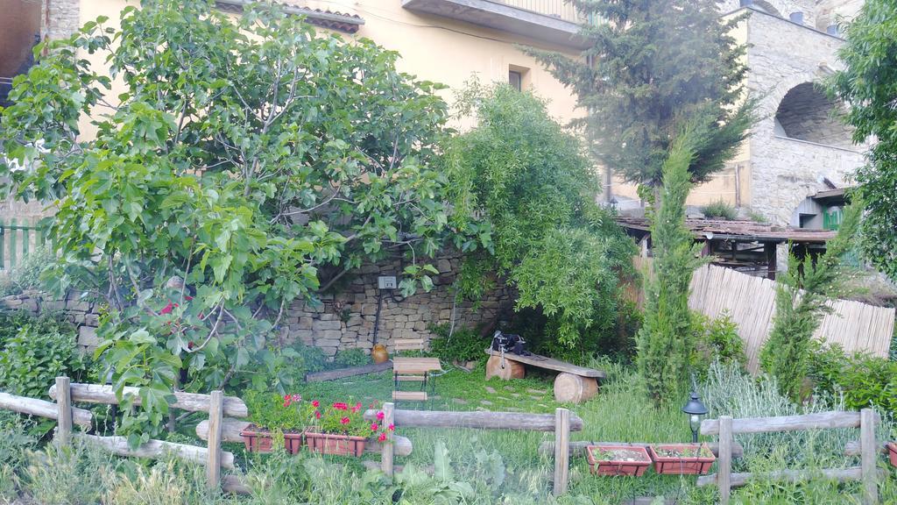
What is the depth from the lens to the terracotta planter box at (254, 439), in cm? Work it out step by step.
Edge pixels: (242, 439), (272, 439)
Real span across the line of sight ≈ 23.5 cm
Apparent span = 272 - 242 = 30 px
Focal length ≈ 590 px
Distance from the camera = focal length * real span / apparent span = 590 * 23.5 / 30 = 462.2 cm
